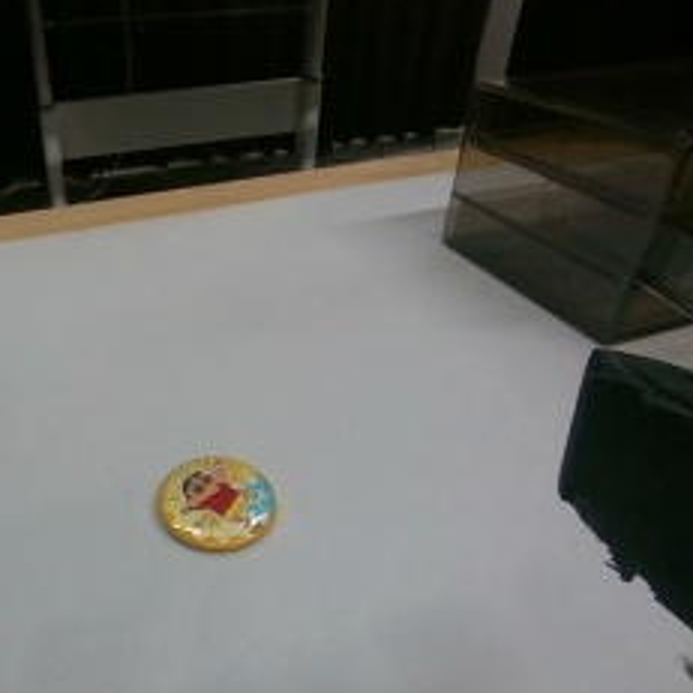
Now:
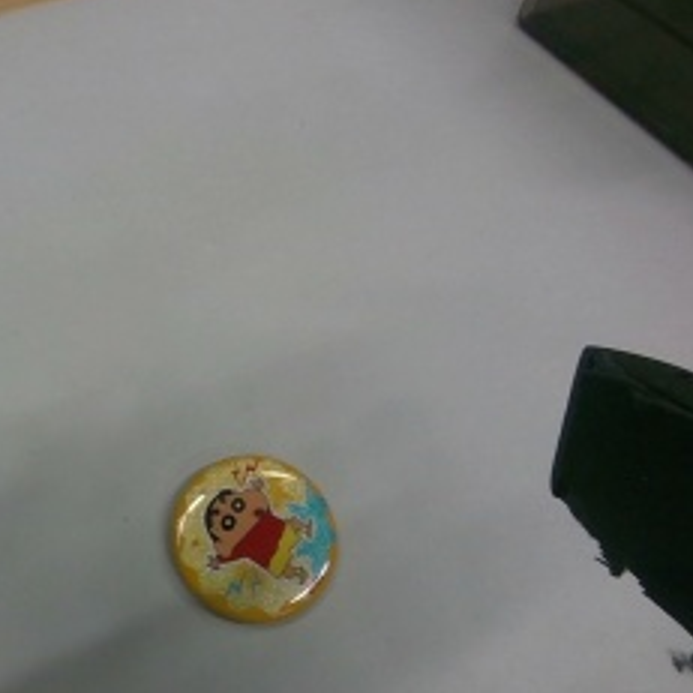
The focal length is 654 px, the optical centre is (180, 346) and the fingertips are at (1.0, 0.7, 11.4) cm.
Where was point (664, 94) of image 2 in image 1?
[540, 277]
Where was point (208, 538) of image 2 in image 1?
[183, 497]
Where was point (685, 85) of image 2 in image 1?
[550, 270]
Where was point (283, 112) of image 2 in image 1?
[272, 285]
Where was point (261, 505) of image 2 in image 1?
[223, 481]
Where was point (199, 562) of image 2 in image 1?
[175, 509]
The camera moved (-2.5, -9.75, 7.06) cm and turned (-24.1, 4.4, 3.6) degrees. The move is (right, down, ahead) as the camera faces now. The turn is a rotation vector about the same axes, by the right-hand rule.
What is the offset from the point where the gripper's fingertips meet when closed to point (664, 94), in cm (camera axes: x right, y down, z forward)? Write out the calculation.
Match in image 1: (540, 277)
Lens distortion: small
Without the rotation = (540, 277) rotated by (24.1, -4.4, -3.6) degrees = (511, -49)
Parallax in x = 511 - 664 = -153 px
Pixels from centre = 511 - 180 = 331 px
Depth = (focal length * move right - pixels from centre * move ahead) / parallax = (654 * (-2.5) - 331 * 7.06) / (-153) = (-1635 - 2336.86) / (-153) = -3971.86 / (-153) = 26.0 cm
Right of the camera ≈ 19.5 cm
Down from the camera ≈ -10.1 cm
Offset = (right, down, depth) - fingertips = (19.5, -10.1, 26.0) - (1.0, 0.7, 11.4) = (18.5, -10.8, 14.6) cm
If I closed now, would that point be between the fingertips? no
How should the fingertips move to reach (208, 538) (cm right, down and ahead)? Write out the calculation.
Match in image 1: (183, 497)
Lens distortion: small
Without the rotation = (183, 497) rotated by (24.1, -4.4, -3.6) degrees = (133, 219)
Parallax in y = 219 - 538 = -319 px
Pixels from centre = 219 - 346 = -127 px
Depth = (focal length * move down - pixels from centre * move ahead) / parallax = (654 * (-9.75) - (-127) * 7.06) / (-319) = (-6376.5 - (-896.62)) / (-319) = -5479.88 / (-319) = 17.2 cm
Right of the camera = (x - centre x) * depth / focal length = (208 - 180) * 17.2 / 654 = 0.7 cm
Down from the camera = (y - centre y) * depth / focal length = (538 - 346) * 17.2 / 654 = 5.0 cm
Offset = (right, down, depth) - fingertips = (0.7, 5.0, 17.2) - (1.0, 0.7, 11.4) = (-0.3, 4.3, 5.8) cm
If I closed now, would that point be between the fingertips? no
